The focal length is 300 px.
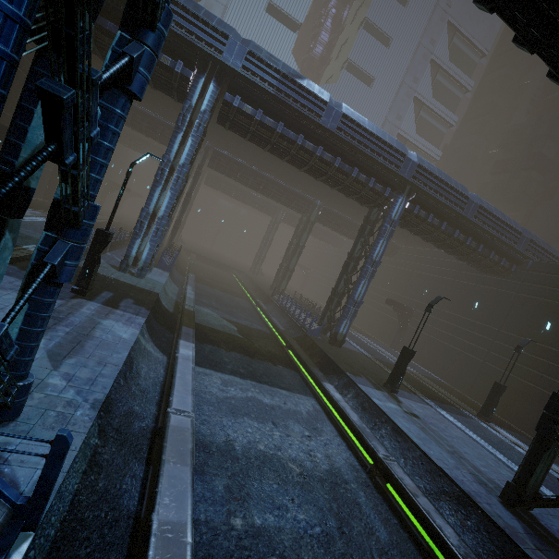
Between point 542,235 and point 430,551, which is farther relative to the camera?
point 542,235

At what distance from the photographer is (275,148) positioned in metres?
18.1

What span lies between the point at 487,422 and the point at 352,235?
23549 mm

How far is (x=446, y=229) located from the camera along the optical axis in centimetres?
2128

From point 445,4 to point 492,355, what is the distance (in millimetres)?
52238

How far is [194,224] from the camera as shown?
72.3 metres

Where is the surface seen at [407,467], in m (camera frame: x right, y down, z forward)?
(4.30, 6.37, 9.89)

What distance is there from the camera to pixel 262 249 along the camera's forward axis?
159ft

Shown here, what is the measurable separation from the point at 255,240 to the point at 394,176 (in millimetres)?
59601

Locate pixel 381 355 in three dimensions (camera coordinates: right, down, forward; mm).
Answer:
(8728, 6524, 25268)

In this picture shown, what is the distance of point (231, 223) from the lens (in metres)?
74.8

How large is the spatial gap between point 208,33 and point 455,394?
2793cm

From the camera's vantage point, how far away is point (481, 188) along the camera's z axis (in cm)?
4435

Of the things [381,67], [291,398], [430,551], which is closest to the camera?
[430,551]

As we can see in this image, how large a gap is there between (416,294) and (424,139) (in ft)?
95.5

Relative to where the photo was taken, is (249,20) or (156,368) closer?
(156,368)

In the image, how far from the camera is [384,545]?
683 centimetres

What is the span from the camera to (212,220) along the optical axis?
241 feet

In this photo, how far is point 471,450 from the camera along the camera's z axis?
474 inches

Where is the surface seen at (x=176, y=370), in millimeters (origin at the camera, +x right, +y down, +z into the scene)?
(-3202, 2808, 9150)

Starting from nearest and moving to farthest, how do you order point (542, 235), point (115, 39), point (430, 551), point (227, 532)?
point (115, 39) → point (227, 532) → point (430, 551) → point (542, 235)

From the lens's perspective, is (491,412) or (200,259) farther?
(200,259)

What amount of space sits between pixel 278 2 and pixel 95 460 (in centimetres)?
5121
